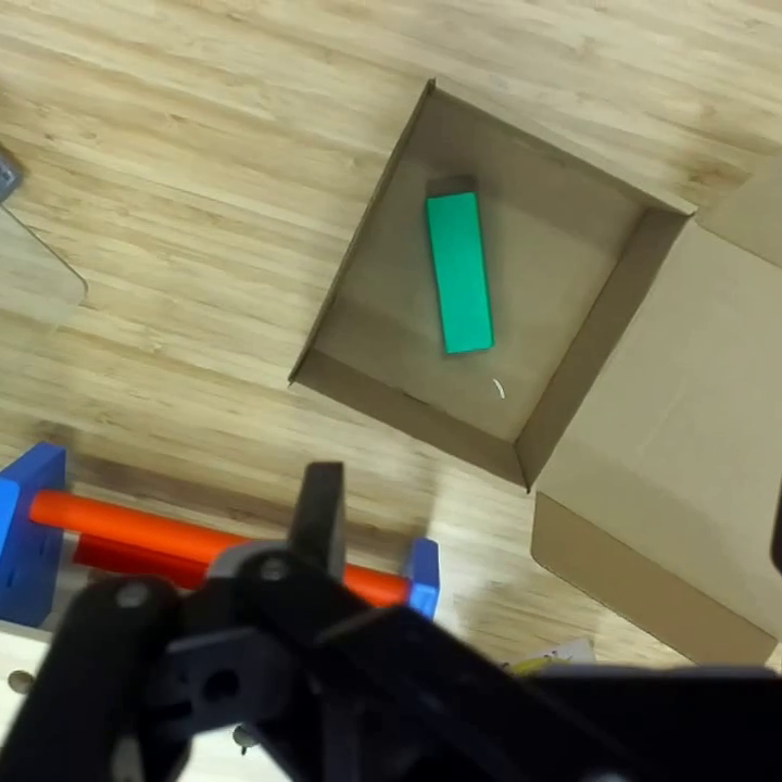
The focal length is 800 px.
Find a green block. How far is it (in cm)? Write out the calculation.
Location: (453, 210)
Edge pixels: (450, 195), (470, 351)
Apparent span = sqrt((470 - 450)^2 + (351 - 195)^2) = 157 px
Real span ≈ 9.0 cm
Distance = focal length * real span / apparent span = 800 * 9.0 / 157 = 45.9 cm
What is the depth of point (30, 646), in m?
0.424
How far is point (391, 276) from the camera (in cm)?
47.4
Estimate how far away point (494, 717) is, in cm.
8.0
